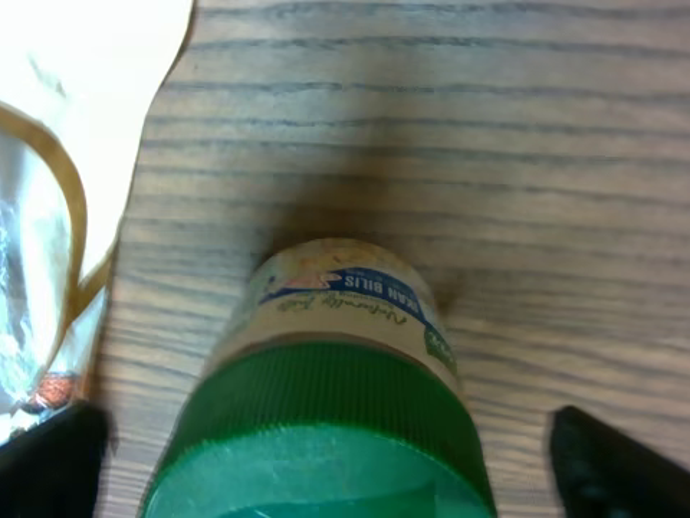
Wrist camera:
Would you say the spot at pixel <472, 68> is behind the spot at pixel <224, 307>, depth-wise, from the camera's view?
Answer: No.
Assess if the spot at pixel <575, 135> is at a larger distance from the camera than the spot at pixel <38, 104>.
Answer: Yes.
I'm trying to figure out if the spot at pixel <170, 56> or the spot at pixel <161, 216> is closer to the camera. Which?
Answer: The spot at pixel <170, 56>.
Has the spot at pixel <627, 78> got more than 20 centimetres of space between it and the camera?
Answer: No.
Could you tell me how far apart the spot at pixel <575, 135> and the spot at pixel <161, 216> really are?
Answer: 12.7 centimetres.
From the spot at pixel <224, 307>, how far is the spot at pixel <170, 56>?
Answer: 7.9 centimetres.
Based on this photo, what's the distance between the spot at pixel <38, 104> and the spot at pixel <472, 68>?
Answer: 11.3 centimetres.
